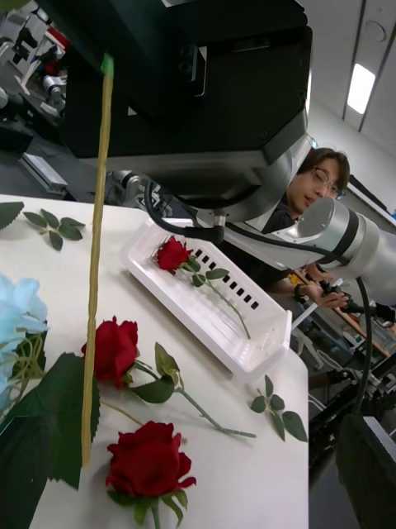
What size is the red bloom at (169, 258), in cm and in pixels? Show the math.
Real size ≈ 8.1 cm
Edge pixels: (160, 268), (184, 244)
Size in the image = √((184 - 160)² + (268 - 244)²) = 34 px
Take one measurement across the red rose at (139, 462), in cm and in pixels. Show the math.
Real size ≈ 6.7 cm
Edge pixels: (110, 472), (178, 451)
Size in the image = √((178 - 110)² + (472 - 451)²) = 71 px
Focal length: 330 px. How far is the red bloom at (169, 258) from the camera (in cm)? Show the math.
Depth = focal length · real size / size in the image = 330 · 8.1 / 34 = 78.6 cm
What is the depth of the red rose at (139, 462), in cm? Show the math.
Depth = focal length · real size / size in the image = 330 · 6.7 / 71 = 31.1 cm
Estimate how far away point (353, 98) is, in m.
4.53
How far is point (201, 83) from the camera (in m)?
0.13
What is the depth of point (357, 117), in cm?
489.9
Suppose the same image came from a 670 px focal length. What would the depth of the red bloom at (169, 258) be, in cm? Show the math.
Depth = focal length · real size / size in the image = 670 · 8.1 / 34 = 159.6 cm
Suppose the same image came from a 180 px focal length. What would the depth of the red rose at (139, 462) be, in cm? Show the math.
Depth = focal length · real size / size in the image = 180 · 6.7 / 71 = 17.0 cm
